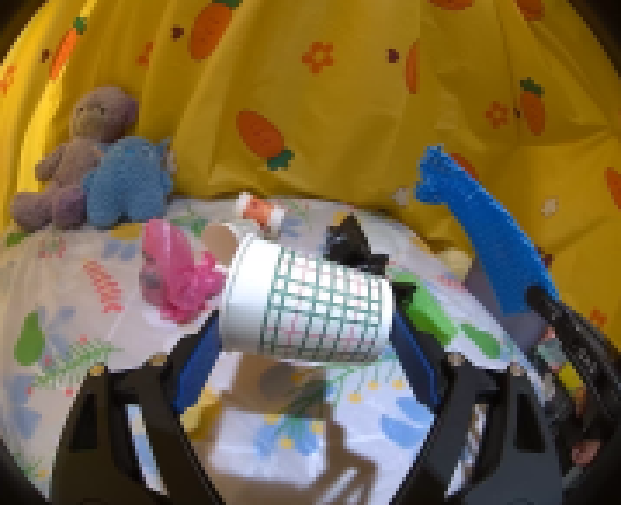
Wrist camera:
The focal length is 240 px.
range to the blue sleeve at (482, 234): 17 centimeters
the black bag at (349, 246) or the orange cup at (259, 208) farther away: the orange cup
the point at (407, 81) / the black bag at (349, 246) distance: 36 centimeters
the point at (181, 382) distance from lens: 6 centimeters
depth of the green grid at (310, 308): 10 centimeters
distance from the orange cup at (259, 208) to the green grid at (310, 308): 31 centimeters
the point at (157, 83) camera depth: 33 centimeters
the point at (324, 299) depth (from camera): 10 centimeters
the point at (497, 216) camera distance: 15 centimeters
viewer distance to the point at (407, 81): 35 centimeters
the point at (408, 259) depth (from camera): 44 centimeters
